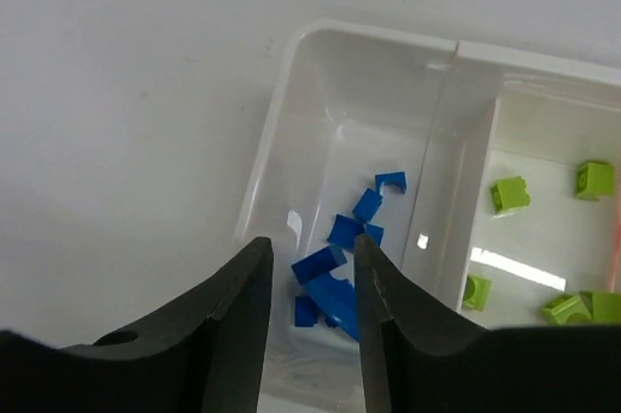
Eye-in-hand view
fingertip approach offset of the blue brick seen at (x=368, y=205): 2.8in.
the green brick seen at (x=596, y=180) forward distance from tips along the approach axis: 2.9in.
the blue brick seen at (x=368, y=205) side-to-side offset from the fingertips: Right by 1.0in.
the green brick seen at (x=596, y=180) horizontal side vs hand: Right.
